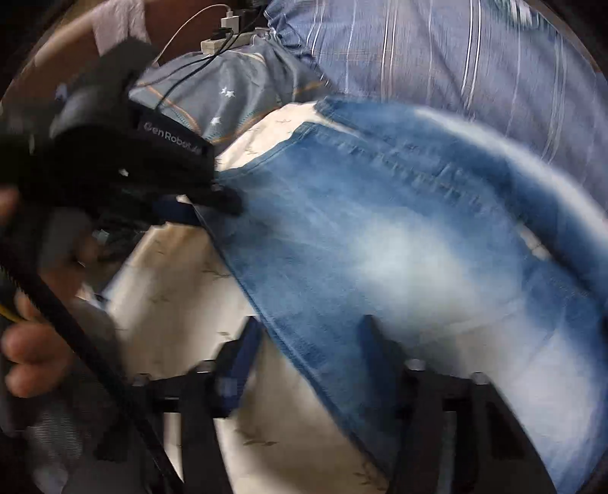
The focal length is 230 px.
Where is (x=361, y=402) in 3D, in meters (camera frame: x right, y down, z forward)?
(0.025, 0.068, 0.094)

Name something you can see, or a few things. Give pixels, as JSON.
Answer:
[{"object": "cream cloth", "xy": [179, 304]}, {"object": "jeans", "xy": [380, 236]}]

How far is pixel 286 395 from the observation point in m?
0.107

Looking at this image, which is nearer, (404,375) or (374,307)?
(404,375)

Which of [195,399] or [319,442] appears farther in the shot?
[319,442]

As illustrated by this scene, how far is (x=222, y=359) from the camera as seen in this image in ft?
0.282

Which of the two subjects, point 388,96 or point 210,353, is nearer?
point 210,353

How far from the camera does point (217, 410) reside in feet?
0.216

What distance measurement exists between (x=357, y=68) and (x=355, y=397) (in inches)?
18.32

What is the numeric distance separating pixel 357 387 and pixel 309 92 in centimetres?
44.5

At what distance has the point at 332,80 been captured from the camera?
0.344 metres

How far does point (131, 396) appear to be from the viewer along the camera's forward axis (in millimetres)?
55

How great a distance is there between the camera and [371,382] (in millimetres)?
99

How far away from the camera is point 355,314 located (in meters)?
0.122

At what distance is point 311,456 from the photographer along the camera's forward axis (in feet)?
0.286

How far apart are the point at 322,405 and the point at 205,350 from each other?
7.7cm

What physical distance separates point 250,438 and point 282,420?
0.022 m

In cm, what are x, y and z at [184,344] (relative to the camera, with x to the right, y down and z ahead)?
(-8.1, 5.6, 13.0)
